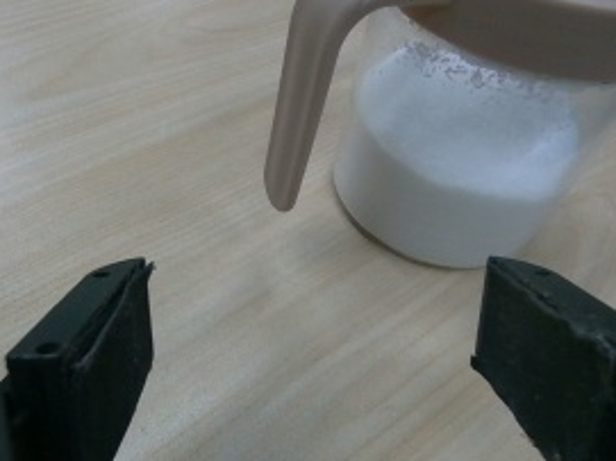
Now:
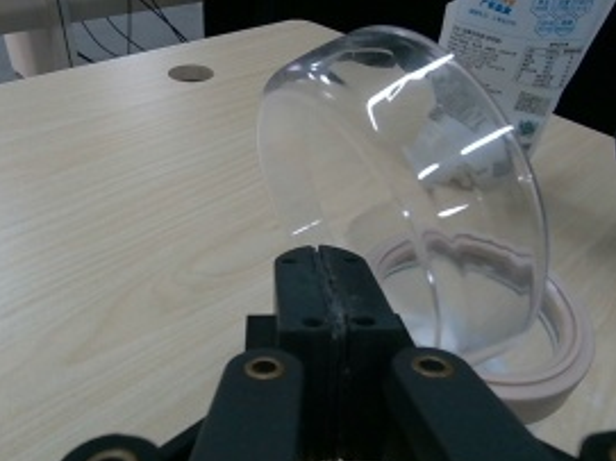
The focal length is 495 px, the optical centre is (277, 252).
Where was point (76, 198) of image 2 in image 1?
out of view
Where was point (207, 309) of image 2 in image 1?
[201, 61]
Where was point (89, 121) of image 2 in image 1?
out of view
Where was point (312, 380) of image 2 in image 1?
on the gripper
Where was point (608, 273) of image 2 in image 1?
out of view
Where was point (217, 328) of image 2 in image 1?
[210, 79]
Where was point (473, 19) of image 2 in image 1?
out of view
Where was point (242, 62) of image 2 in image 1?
out of view
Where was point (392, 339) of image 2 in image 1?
on the gripper
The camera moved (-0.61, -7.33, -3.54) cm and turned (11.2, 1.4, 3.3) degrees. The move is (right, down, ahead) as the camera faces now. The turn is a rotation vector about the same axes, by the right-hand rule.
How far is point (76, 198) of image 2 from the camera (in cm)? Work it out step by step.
Same point in image 1: out of view, so can't triangulate
Depth ≈ 34.9 cm
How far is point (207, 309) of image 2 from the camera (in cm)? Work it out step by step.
Same point in image 1: (201, 61)
Lens distortion: small
Corrected for the turn = (201, 61) rotated by (-11.2, -1.4, -3.3) degrees = (185, 170)
Parallax in y = 170 - 309 = -139 px
Pixels from centre = 170 - 252 = -82 px
Depth = (focal length · move down - pixels from centre · move ahead) / parallax = (495 · (-7.33) - (-82) · (-3.54)) / (-139) = (-3628.35 - 290.28) / (-139) = -3918.63 / (-139) = 28.2 cm
